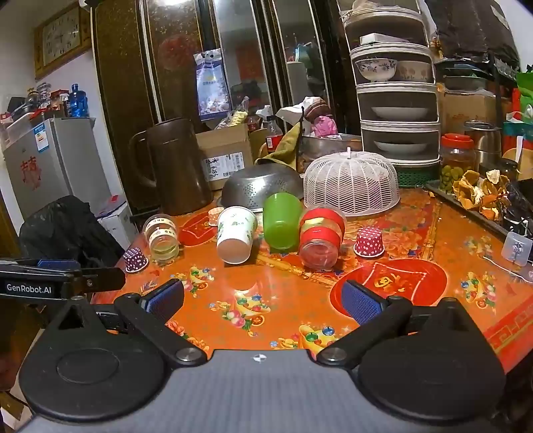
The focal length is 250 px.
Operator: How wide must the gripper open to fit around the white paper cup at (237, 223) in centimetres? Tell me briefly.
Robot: The width across the white paper cup at (237, 223) works out to 5.2cm.
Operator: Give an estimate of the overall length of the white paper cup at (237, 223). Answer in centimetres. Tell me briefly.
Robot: Along its longest axis, the white paper cup at (237, 223) measures 9.2cm.
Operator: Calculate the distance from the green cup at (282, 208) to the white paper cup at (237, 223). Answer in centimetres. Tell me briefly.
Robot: Between the green cup at (282, 208) and the white paper cup at (237, 223), the distance is 7.3cm.
